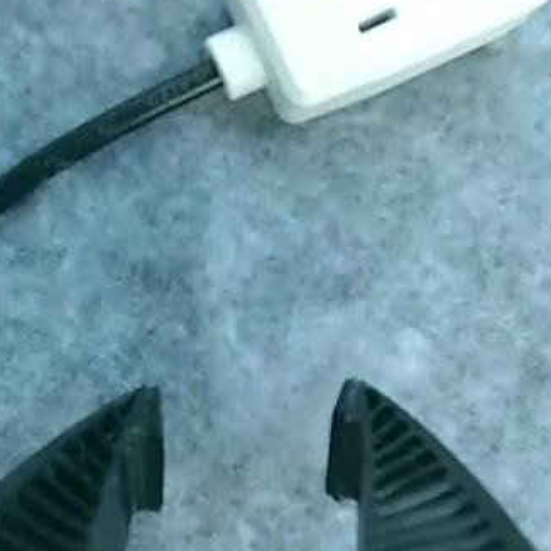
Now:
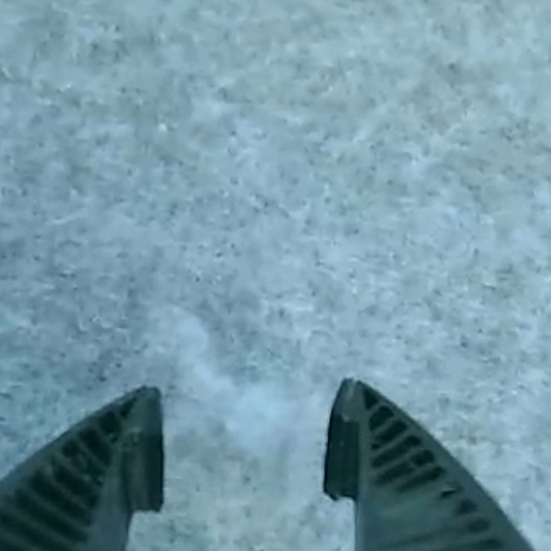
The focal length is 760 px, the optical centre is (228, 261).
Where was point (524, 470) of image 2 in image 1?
out of view
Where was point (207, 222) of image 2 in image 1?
[498, 166]
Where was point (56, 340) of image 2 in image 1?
[311, 241]
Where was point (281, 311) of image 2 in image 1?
[547, 285]
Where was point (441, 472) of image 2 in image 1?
on the gripper
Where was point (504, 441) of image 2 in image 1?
out of view
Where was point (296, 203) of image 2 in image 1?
out of view
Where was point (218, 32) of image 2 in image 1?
out of view
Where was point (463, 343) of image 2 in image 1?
out of view
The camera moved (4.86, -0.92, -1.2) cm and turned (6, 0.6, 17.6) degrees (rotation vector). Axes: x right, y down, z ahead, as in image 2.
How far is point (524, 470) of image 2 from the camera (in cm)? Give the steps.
Match in image 1: out of view, so can't triangulate
Estimated depth ≈ 15.5 cm
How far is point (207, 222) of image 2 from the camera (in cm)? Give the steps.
Match in image 1: (498, 166)
Lens distortion: small
Corrected for the turn = (498, 166) rotated by (-6, -0.6, -17.6) degrees = (457, 171)
Shift in x = 457 - 207 = 250 px
Pixels from centre = 457 - 228 = 229 px
Depth = (focal length · move right - pixels from centre · move ahead) / shift = (760 · 4.86 - 229 · (-1.2)) / 250 = (3693.6 - (-274.8)) / 250 = 3968.4 / 250 = 15.9 cm
